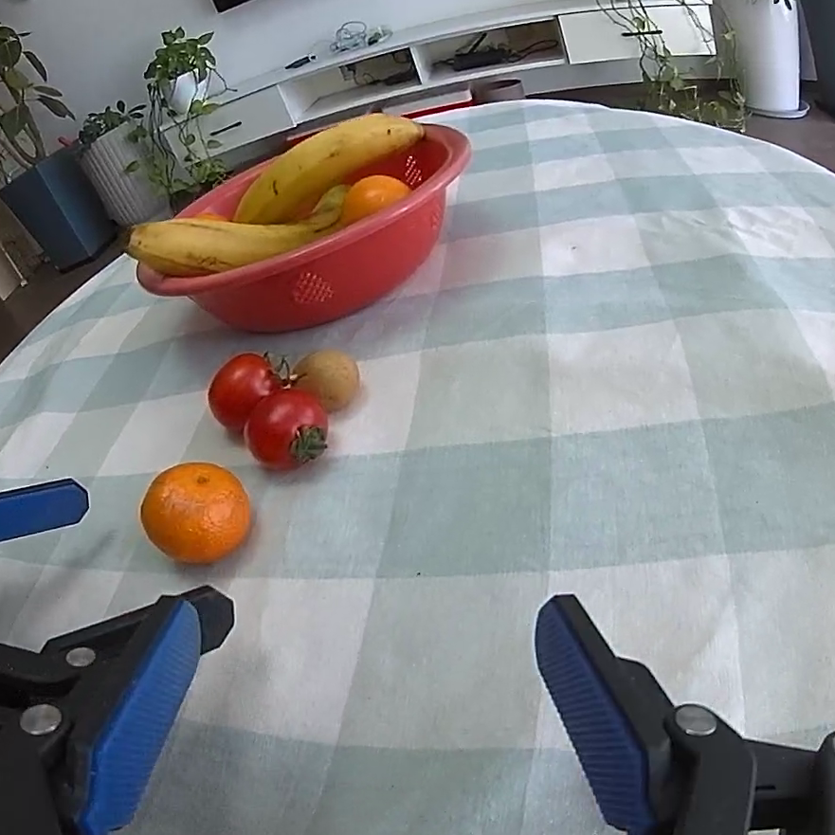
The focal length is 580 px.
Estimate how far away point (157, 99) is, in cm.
188.4
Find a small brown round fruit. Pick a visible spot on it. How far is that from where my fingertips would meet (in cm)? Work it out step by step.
Where the fingertips would meet: at (370, 614), depth ≈ 12.9 cm
Small brown round fruit: at (328, 374), depth ≈ 22.3 cm
Forward = object depth - fingertip depth = 22.3 - 12.9 = 9.4 cm
Right of the fingertips ≈ -1.5 cm
Down from the fingertips ≈ -6.7 cm
Distance = √(forward² + right² + down²) = √(9.4² + (-1.5)² + (-6.7)²) = 11.6 cm
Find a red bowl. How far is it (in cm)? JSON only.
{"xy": [302, 289], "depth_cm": 25.3}
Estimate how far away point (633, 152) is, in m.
0.331
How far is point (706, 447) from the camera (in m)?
0.163
